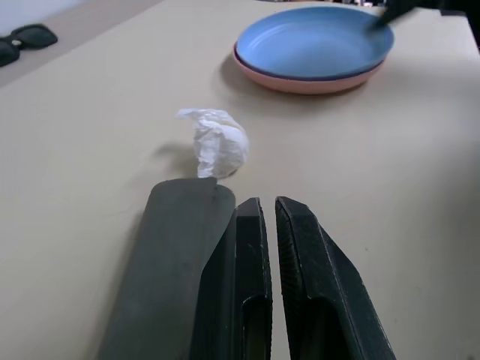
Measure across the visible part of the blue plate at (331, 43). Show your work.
True size: about 18.2 cm
Endpoints: (237, 43), (393, 43)
Size in pixels = 393 - 237 = 156 px
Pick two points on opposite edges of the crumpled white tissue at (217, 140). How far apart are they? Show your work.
True size: about 5.7 cm
Endpoints: (208, 109), (228, 176)
Size in pixels = sqrt((228 - 208)^2 + (176 - 109)^2) = 70 px
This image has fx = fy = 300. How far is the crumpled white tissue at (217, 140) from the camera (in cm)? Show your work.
Depth = focal length * true size / size in pixels = 300 * 5.7 / 70 = 24.4 cm
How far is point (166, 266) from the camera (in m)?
0.164
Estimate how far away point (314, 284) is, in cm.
6.0
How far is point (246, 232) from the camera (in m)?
0.073
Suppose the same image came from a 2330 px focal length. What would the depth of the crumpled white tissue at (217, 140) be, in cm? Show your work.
Depth = focal length * true size / size in pixels = 2330 * 5.7 / 70 = 189.7 cm
